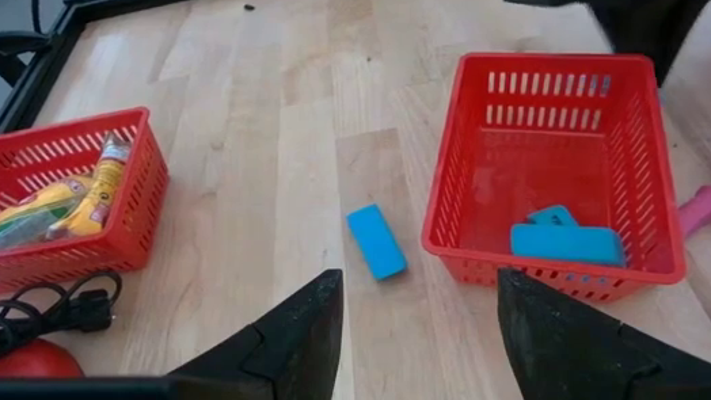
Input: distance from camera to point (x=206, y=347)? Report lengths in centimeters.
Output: 26.3
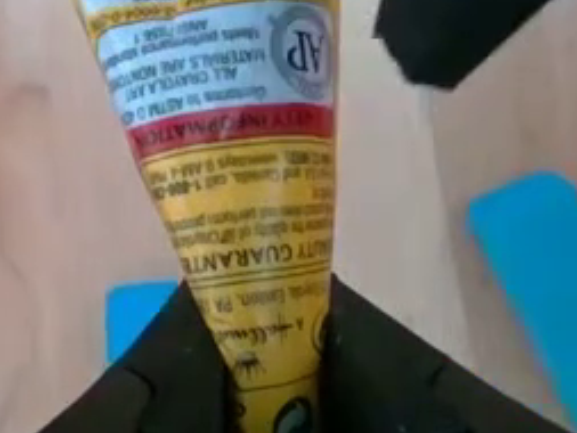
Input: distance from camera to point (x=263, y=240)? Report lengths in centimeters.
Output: 7.9
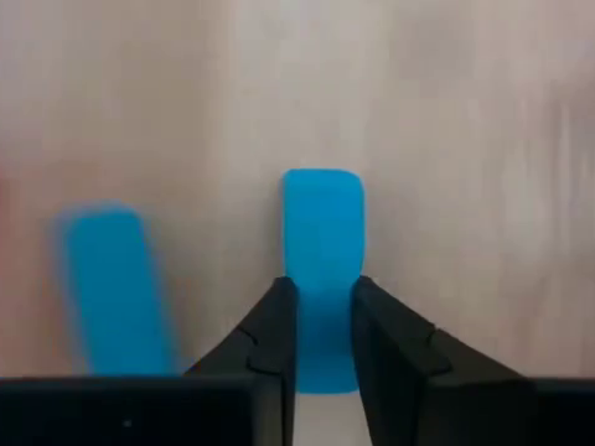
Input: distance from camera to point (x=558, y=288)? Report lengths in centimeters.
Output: 14.0
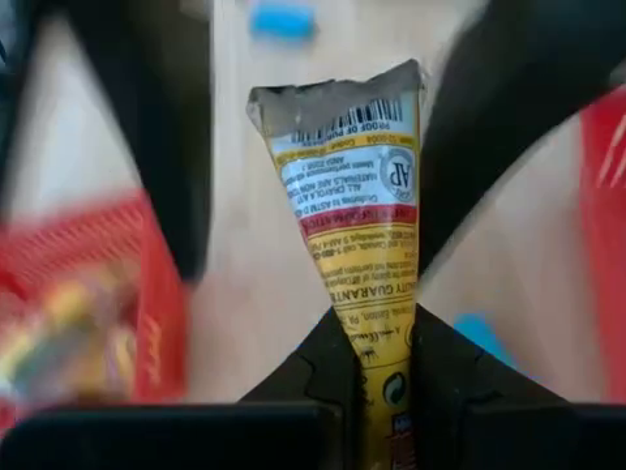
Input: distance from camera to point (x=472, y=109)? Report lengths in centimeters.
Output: 8.9
